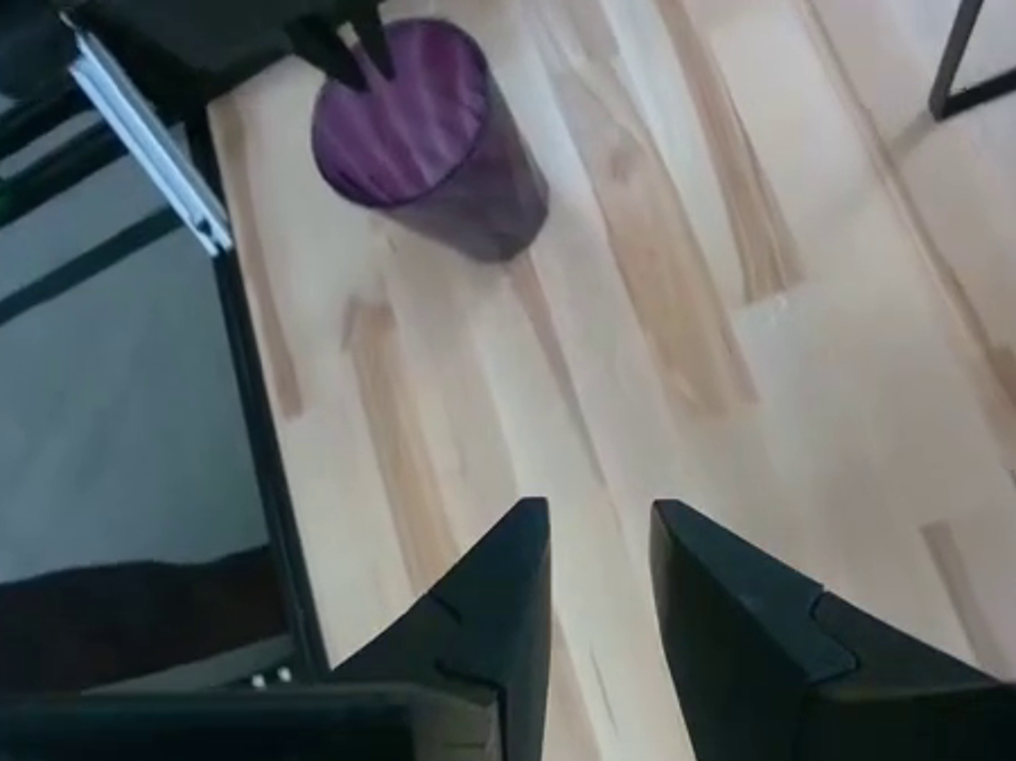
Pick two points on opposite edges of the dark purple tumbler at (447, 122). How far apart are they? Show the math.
True span ≈ 8.2 cm
Endpoints: (401, 222), (481, 52)
Span in pixels = √((481 - 401)² + (222 - 52)²) = 188 px
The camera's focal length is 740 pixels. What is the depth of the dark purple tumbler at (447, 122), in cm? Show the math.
Depth = focal length × true span / span in pixels = 740 × 8.2 / 188 = 32.3 cm
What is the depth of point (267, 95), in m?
0.497
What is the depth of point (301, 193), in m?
0.476
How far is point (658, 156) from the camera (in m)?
0.399
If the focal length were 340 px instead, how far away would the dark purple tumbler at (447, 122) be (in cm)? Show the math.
Depth = focal length × true span / span in pixels = 340 × 8.2 / 188 = 14.8 cm
